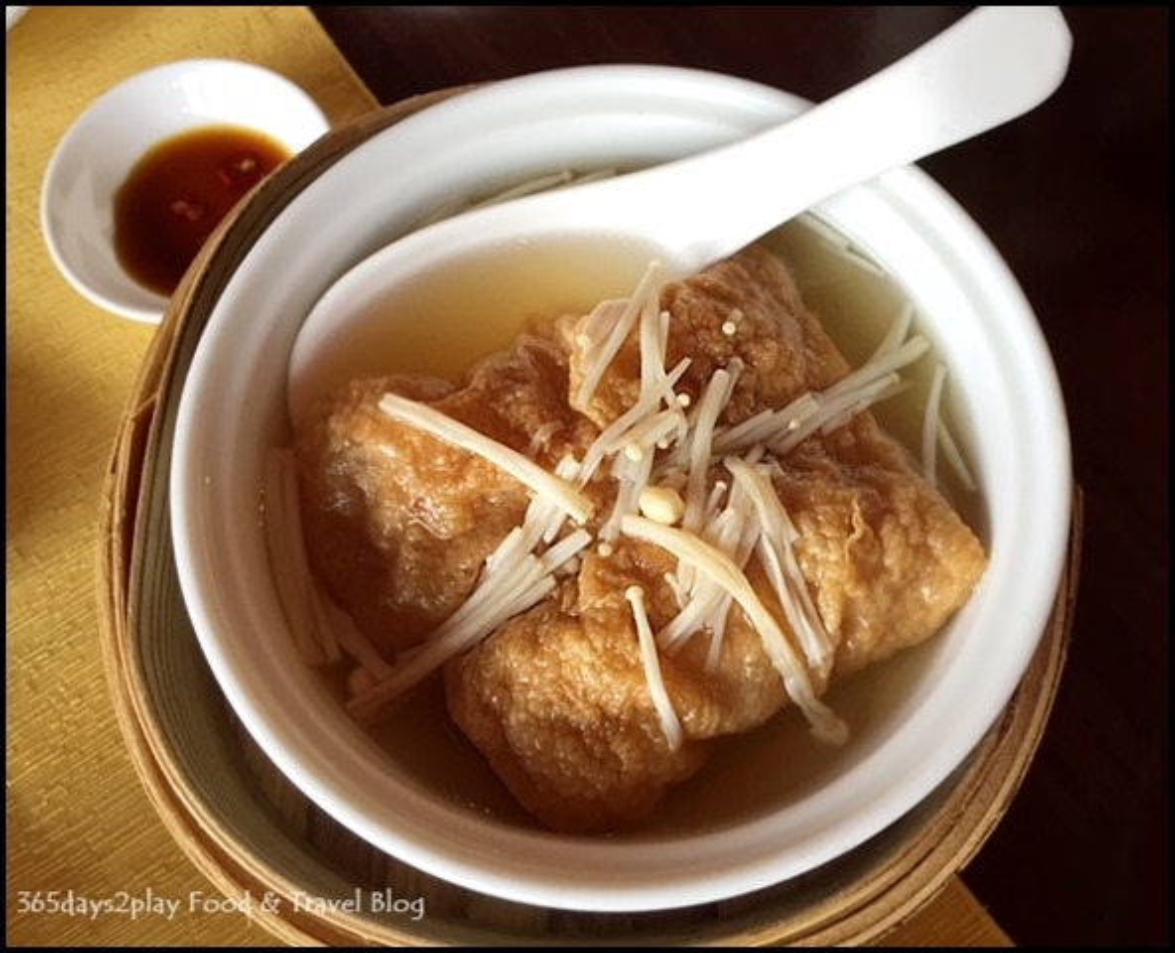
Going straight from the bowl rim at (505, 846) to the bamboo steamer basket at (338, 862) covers 4.0cm.
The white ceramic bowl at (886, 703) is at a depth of 32.1cm.
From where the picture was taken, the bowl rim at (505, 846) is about 29.3cm away.
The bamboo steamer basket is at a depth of 31.9cm.
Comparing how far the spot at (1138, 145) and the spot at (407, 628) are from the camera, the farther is the spot at (1138, 145).
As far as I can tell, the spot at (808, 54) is 46.4cm from the camera.
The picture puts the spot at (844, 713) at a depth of 32.5cm.
